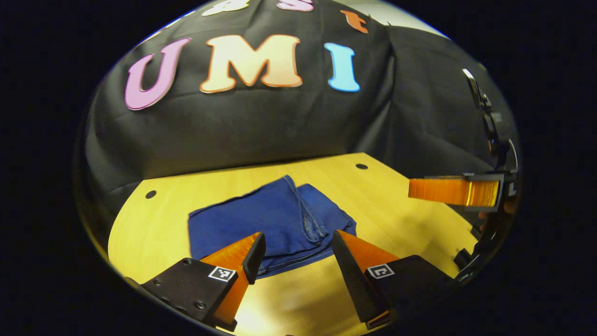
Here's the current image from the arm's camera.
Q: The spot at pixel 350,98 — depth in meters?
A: Around 0.534m
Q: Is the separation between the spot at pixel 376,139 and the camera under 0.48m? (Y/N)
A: N
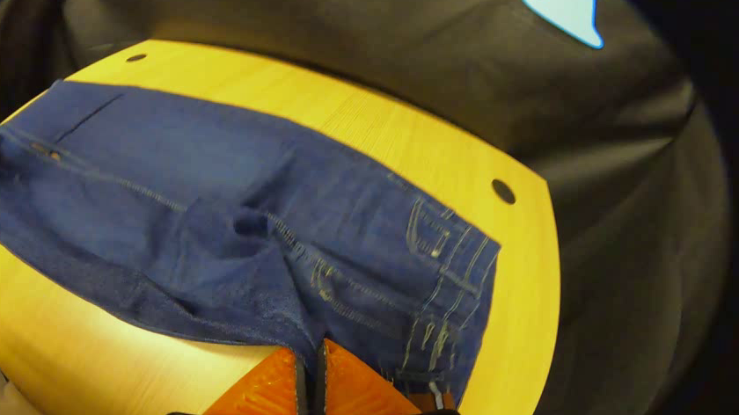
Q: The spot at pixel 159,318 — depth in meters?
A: Around 0.169m
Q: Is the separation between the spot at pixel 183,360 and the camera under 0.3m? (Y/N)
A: Y
